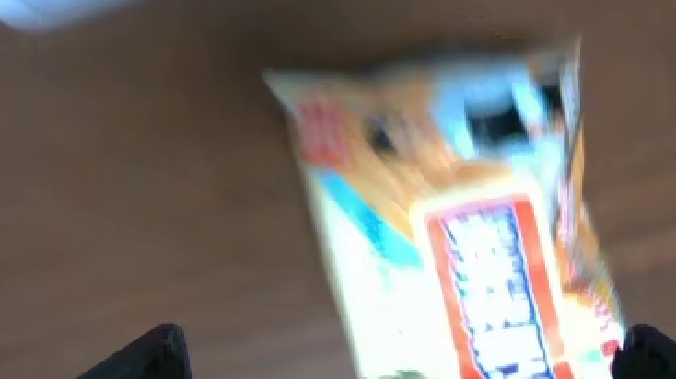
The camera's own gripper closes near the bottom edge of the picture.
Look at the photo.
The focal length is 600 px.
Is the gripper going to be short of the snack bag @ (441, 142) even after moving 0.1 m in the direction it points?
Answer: yes
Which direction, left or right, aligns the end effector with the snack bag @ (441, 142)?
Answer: right
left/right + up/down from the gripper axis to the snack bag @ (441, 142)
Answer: right by 0.017 m; down by 0.030 m
